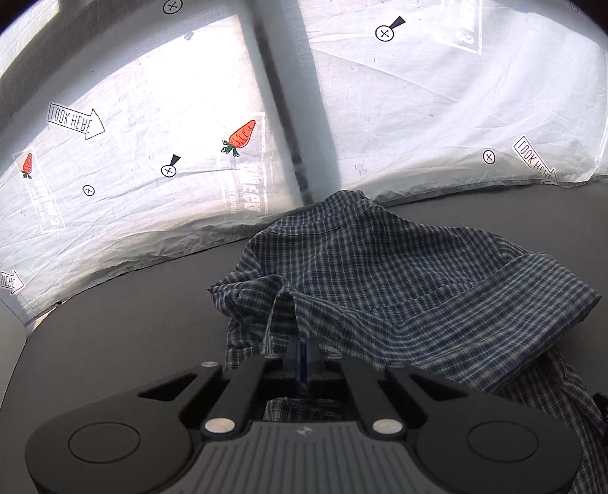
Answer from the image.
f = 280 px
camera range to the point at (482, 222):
34.1 cm
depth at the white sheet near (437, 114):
33.4 cm
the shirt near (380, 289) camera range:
29.8 cm
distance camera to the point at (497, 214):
34.5 cm
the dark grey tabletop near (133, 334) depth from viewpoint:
34.6 cm
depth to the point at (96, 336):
36.4 cm
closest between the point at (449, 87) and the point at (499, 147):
the point at (449, 87)
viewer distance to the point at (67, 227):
42.2 cm
